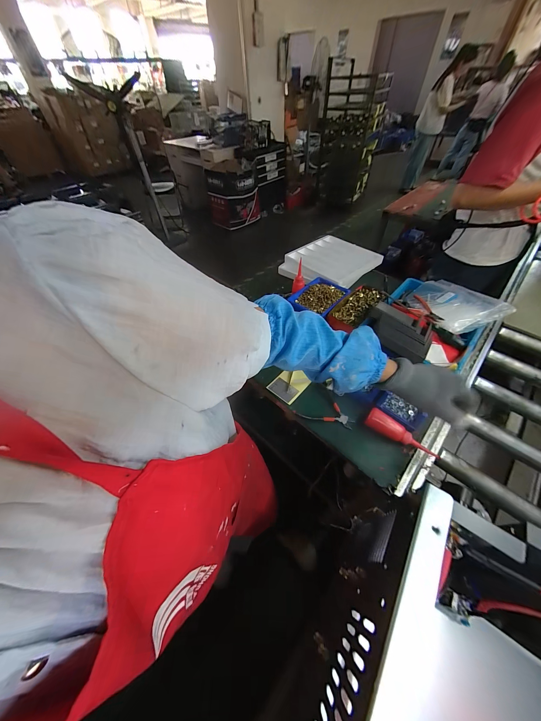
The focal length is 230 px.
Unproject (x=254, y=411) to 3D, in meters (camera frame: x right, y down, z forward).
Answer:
(-0.078, 0.245, 1.136)

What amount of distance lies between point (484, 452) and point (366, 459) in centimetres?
80.4

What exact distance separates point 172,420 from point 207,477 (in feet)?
0.26

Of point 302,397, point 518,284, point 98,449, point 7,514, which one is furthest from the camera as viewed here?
point 518,284

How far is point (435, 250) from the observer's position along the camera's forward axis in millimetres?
1730

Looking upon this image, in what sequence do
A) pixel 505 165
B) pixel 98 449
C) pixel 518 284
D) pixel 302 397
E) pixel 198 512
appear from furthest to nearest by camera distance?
pixel 518 284, pixel 505 165, pixel 302 397, pixel 198 512, pixel 98 449

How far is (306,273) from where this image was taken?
3.292 feet

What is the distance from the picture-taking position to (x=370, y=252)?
1058 mm

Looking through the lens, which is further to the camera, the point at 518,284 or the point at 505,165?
the point at 518,284

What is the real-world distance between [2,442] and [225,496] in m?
0.21

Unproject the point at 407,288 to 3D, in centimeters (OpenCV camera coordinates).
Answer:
(51.9, -27.1, 88.8)

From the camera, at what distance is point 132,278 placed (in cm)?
13.4

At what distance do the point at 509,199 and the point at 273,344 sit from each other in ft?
3.21

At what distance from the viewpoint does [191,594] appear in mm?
226

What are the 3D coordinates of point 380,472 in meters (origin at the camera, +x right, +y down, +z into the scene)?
(0.246, 0.250, 0.524)

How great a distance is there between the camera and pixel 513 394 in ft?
2.24

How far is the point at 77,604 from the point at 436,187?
103.00 inches

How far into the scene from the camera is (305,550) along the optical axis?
101.1 centimetres

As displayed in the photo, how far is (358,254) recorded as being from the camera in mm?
1060

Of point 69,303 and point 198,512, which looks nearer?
point 69,303

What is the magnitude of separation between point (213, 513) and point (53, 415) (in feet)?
0.57

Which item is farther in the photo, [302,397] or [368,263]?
[368,263]

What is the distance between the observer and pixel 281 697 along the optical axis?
1.247 feet
